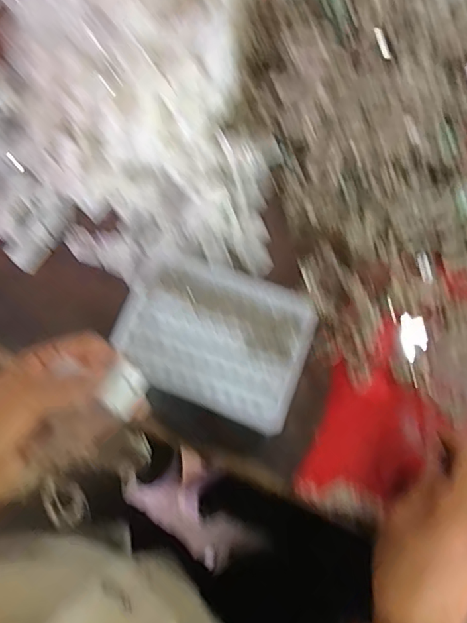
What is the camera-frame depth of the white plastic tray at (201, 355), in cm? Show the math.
Opposite edges: (126, 297), (301, 373)
Real span across the view ≈ 14.2 cm
Apparent span = √((301 − 126)² + (373 − 297)²) = 191 px
Focal length ≈ 510 px
Distance = focal length × real span / apparent span = 510 × 14.2 / 191 = 37.9 cm
